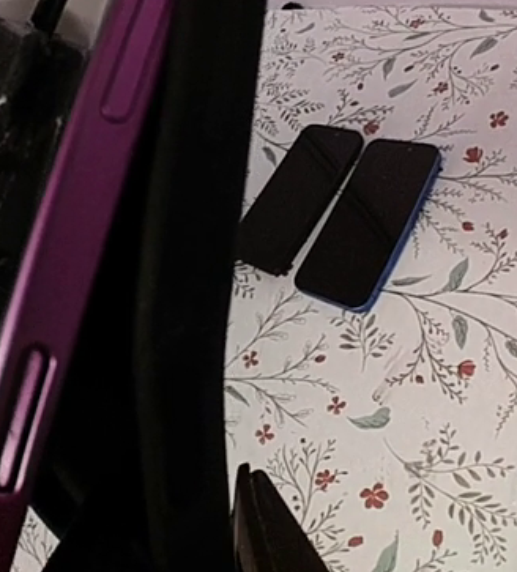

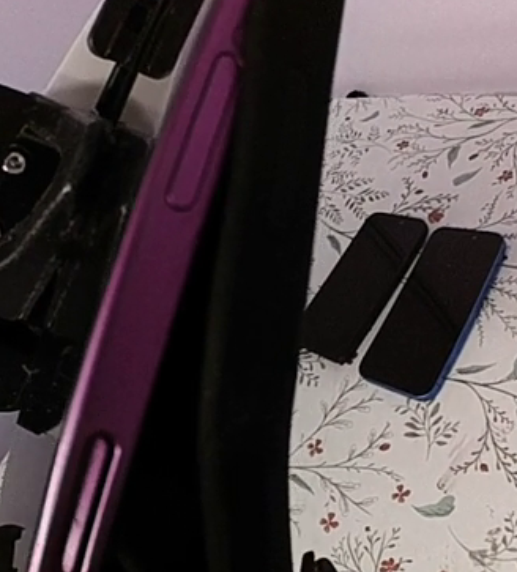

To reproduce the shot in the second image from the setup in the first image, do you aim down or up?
up
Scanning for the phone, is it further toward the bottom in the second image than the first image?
yes
